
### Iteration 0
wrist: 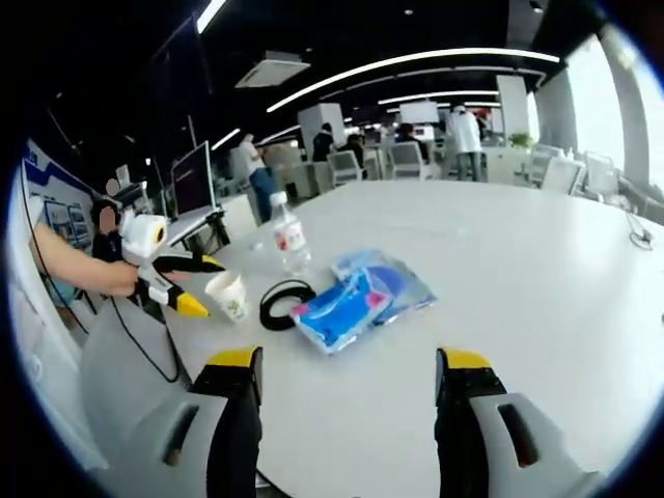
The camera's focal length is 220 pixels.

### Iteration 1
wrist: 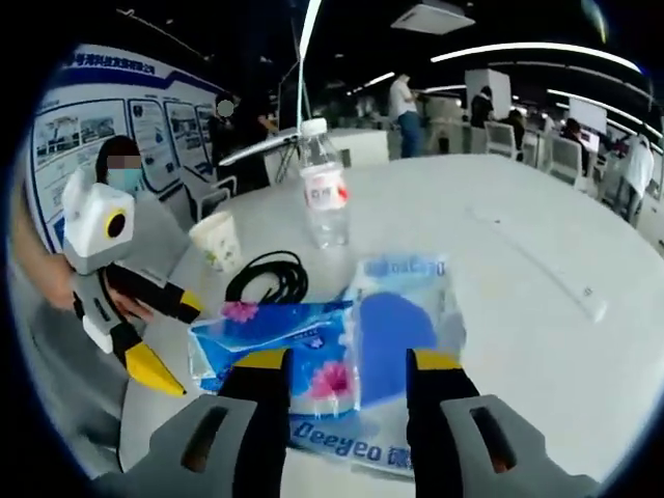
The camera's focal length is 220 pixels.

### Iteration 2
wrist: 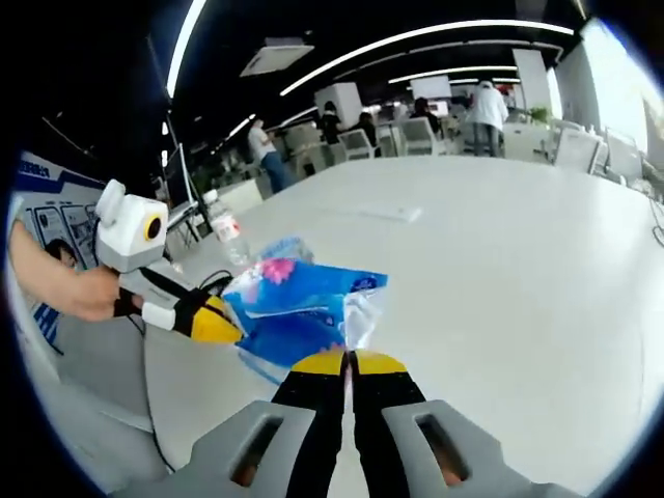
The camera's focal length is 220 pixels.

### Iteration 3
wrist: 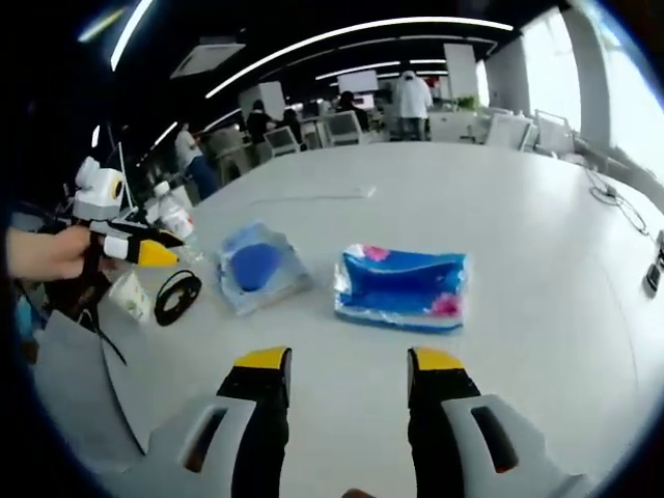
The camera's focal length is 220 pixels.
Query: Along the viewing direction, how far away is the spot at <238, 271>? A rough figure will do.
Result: 1 foot
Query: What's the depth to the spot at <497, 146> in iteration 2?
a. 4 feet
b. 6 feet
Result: b
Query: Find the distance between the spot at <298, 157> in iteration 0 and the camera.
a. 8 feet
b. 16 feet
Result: b
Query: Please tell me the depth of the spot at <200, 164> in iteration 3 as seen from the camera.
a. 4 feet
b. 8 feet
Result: b
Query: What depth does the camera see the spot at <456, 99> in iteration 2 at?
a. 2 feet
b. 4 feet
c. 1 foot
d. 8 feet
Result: d
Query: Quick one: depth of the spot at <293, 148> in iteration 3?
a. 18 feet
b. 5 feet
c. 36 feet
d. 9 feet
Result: d
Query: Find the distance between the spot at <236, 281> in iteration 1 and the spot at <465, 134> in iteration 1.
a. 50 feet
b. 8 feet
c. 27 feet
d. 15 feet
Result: d
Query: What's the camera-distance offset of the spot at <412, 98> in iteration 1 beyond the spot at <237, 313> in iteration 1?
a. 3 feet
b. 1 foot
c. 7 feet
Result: c
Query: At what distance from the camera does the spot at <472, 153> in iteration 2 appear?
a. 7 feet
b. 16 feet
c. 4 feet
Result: a
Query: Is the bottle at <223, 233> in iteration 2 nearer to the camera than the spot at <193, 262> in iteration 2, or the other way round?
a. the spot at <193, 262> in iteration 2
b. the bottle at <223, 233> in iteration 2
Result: b
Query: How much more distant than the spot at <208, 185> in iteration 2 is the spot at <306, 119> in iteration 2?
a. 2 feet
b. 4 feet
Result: a
